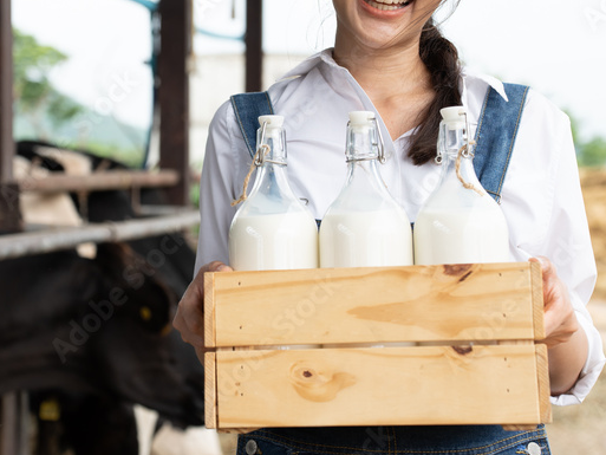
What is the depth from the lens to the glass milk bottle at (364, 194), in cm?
97.9
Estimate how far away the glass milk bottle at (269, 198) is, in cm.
99.7
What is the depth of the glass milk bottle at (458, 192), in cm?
95.6
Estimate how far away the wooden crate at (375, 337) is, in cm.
91.4
